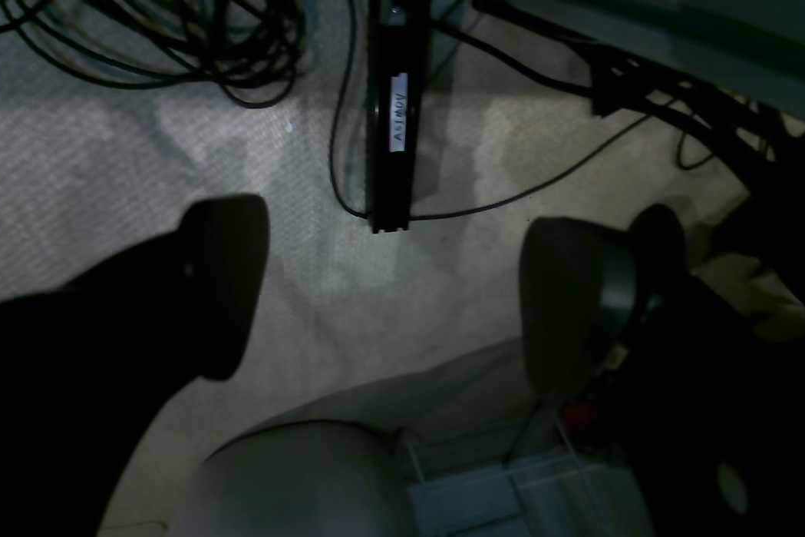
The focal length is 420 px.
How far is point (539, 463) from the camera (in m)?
2.065
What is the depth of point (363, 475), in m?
1.120
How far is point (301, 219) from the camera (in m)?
0.735
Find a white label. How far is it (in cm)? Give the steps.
Position in the image: (397, 116)
Endpoints: (396, 152), (400, 72)
Size in the image = √((400 - 396)² + (152 - 72)²) = 80 px
True size ≈ 10.8 cm
Depth = focal length · true size / size in the image = 420 · 10.8 / 80 = 56.7 cm
